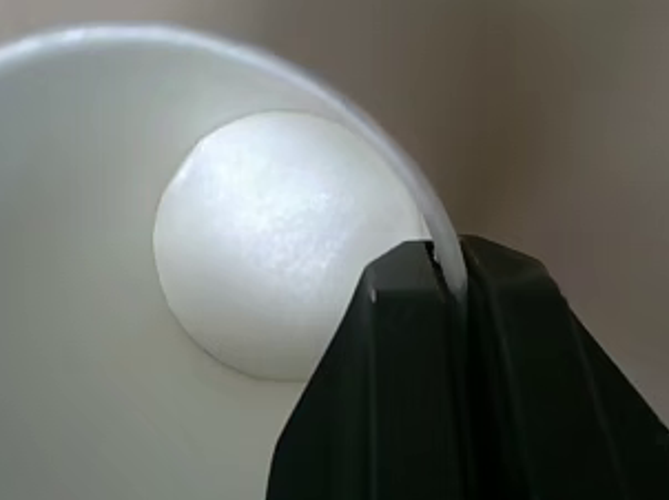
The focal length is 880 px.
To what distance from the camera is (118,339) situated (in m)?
0.14

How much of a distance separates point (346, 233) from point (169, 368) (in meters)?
0.04

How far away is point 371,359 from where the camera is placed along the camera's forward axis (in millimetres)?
71

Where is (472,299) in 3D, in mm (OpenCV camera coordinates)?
(12, 4, 79)

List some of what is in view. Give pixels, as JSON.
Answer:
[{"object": "paper cup", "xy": [36, 394]}]

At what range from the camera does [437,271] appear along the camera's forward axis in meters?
0.09

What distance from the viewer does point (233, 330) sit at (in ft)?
0.50

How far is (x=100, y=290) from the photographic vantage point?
0.460ft

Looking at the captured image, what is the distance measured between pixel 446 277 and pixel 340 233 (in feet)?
0.20

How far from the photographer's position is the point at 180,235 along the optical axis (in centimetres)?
15.0

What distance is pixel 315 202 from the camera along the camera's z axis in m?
0.14

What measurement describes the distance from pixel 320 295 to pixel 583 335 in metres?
0.08

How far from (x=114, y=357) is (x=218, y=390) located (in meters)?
0.02

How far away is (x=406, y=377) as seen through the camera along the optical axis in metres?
0.07

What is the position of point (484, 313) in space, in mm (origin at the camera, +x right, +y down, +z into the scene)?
(13, 5, 75)
